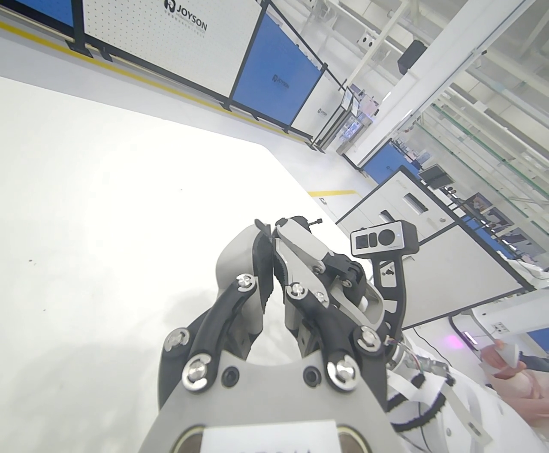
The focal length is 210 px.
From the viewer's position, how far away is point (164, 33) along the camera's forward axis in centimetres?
145.1

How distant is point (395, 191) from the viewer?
0.853 metres

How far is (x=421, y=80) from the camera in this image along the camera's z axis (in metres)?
2.607

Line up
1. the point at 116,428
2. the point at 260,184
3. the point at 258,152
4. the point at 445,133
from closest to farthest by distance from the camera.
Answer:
the point at 116,428 → the point at 260,184 → the point at 258,152 → the point at 445,133

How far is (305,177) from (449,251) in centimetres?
161.6

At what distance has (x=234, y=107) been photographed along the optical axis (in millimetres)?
2236

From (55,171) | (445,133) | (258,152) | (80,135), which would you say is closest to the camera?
(55,171)

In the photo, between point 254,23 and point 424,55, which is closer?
point 254,23

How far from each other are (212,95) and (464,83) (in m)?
4.182

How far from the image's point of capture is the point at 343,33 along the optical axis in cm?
350.5

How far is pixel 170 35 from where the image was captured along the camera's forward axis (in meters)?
1.474

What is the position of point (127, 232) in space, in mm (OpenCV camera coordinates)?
(-175, -7, 233)

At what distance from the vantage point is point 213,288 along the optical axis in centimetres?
25.4

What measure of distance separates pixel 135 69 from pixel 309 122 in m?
2.304

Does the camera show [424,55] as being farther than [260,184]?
Yes

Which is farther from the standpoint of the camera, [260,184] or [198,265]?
[260,184]

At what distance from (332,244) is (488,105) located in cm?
499.8

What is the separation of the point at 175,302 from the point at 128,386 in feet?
0.260

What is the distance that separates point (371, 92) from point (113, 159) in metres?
4.820

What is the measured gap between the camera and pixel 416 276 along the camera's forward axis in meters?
0.861

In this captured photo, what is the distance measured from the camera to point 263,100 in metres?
2.334

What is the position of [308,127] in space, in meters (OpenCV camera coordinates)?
(0.589, -1.791, 3.086)

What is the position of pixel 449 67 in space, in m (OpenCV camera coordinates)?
(2.271, -2.198, 2.382)
